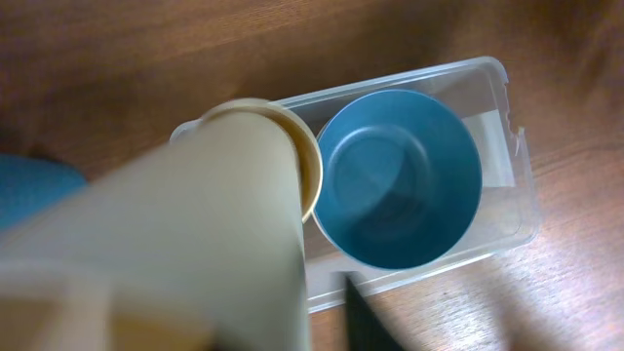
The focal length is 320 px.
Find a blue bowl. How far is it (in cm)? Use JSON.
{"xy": [397, 205], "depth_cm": 35.9}
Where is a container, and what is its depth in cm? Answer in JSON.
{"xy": [466, 83], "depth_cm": 32.0}
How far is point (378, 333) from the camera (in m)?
0.059
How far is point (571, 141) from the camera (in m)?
0.421
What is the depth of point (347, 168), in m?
0.355
